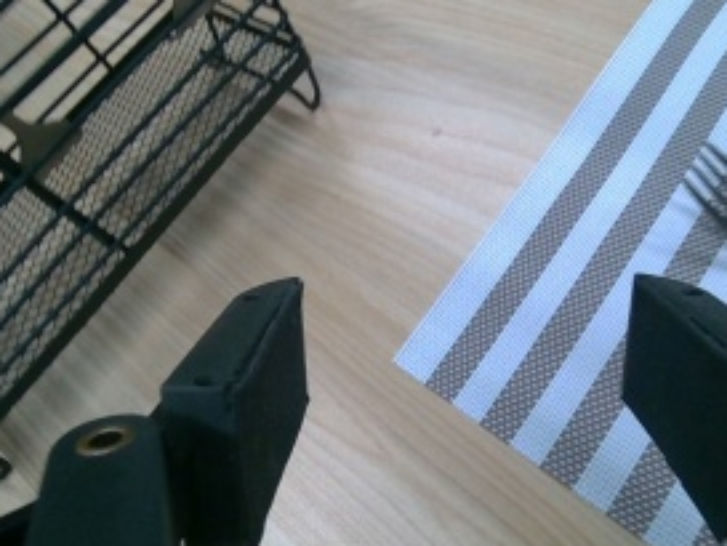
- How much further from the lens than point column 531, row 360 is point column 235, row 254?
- Just about 5.3 centimetres.
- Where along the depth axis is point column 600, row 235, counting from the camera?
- It's 19.3 centimetres away.
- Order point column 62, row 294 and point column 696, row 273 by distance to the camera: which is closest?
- Point column 696, row 273 is nearer.
